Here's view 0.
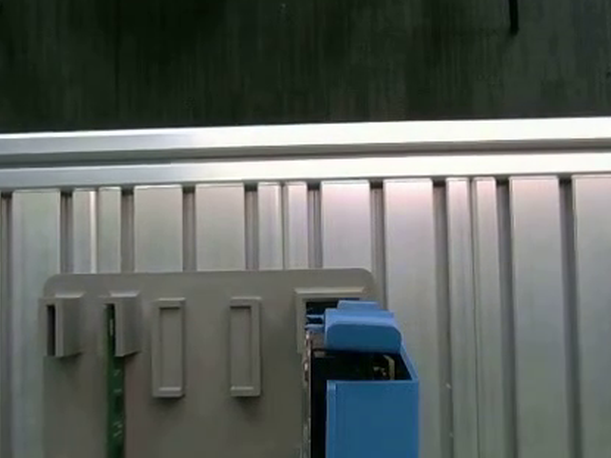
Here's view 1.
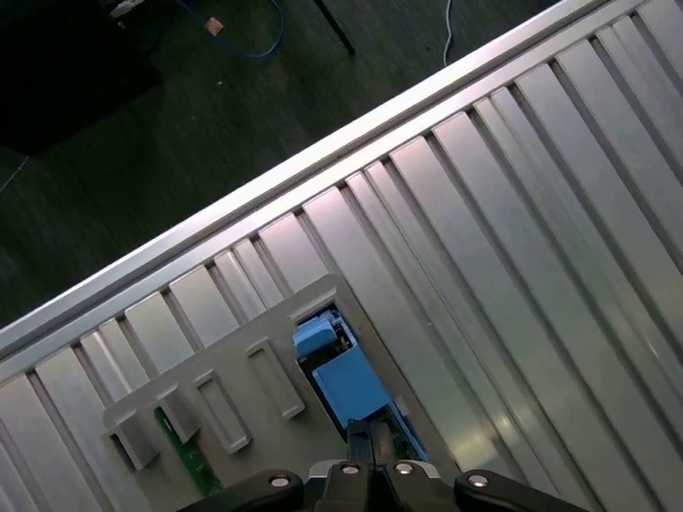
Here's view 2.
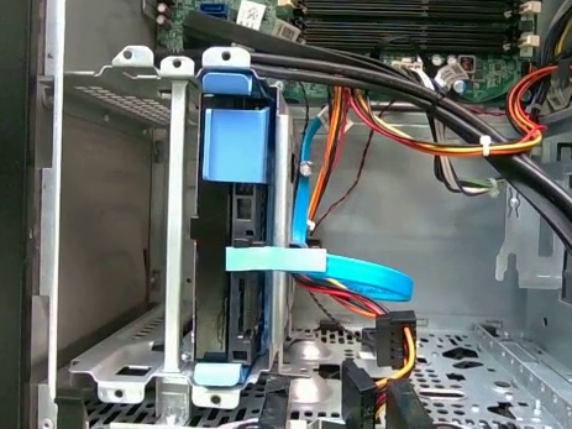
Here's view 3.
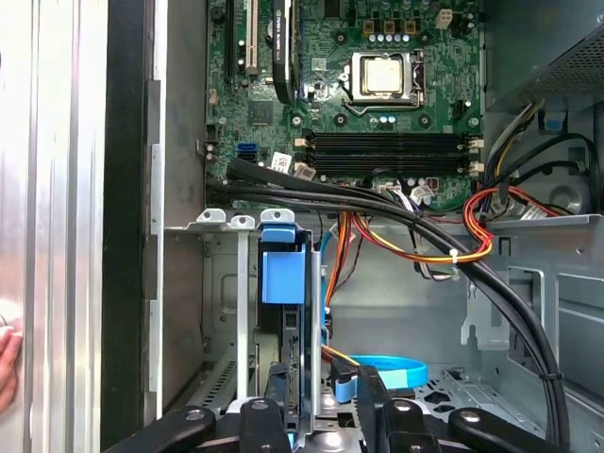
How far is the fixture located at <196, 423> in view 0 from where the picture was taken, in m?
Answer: Approximately 0.350 meters.
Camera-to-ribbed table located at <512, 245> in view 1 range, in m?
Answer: Approximately 0.332 meters.
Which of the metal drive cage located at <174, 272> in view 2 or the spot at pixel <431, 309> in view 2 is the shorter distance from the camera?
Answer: The metal drive cage located at <174, 272> in view 2.
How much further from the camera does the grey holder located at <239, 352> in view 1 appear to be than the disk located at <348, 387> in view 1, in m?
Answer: Approximately 0.148 meters.
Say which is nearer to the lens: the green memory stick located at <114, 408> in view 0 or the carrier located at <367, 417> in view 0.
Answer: The carrier.
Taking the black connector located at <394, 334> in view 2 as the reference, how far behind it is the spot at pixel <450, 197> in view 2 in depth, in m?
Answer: Approximately 0.138 meters.
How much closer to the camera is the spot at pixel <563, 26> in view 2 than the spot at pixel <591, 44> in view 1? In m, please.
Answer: 0.056 meters.
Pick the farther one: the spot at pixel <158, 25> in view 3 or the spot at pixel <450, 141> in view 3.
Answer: The spot at pixel <450, 141> in view 3.
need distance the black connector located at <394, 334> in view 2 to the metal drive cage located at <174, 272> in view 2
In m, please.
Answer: Approximately 0.086 meters.
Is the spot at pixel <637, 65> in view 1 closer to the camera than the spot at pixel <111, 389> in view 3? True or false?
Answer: False.
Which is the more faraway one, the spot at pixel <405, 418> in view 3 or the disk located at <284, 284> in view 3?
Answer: The disk located at <284, 284> in view 3.
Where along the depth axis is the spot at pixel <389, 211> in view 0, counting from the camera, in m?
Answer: Approximately 0.371 meters.
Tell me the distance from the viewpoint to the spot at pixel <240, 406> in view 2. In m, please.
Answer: Approximately 0.181 meters.
